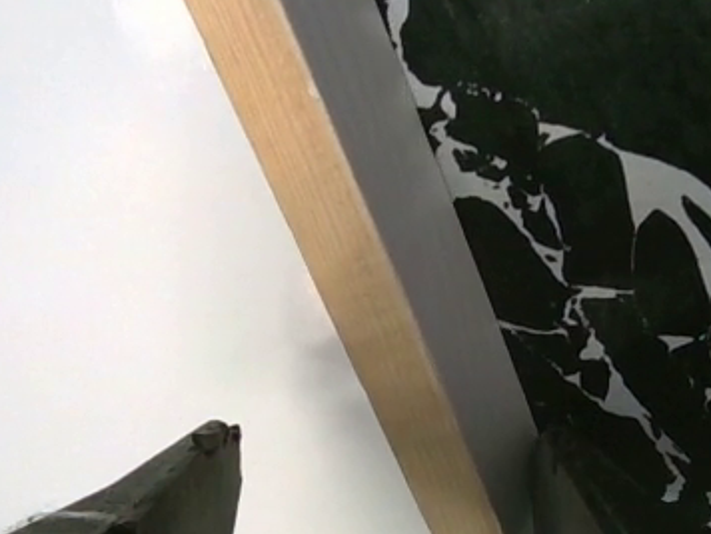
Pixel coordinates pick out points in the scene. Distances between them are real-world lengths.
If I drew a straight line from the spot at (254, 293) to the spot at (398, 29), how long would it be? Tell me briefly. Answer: approx 6.2 centimetres
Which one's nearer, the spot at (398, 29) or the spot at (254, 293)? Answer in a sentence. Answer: The spot at (398, 29) is closest.
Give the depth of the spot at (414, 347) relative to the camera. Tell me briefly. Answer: Estimated at 13.7 centimetres.
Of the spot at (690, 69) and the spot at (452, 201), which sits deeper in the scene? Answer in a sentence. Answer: The spot at (452, 201) sits farther back.
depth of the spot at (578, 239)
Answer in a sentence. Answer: The spot at (578, 239) sits about 12.8 centimetres away.
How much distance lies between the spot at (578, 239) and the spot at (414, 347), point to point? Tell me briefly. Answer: Around 3.1 centimetres.
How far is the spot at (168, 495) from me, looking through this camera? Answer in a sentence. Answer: It's about 10.5 centimetres away.
